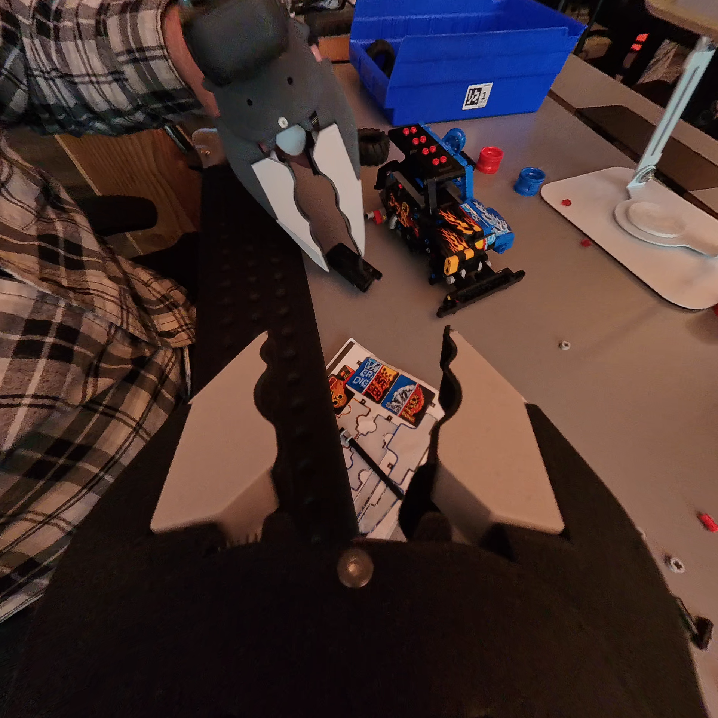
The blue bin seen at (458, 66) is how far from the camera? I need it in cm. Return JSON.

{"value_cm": 42.3}

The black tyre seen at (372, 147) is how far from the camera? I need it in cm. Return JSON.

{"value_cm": 39.5}

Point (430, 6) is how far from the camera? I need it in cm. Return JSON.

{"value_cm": 51.1}

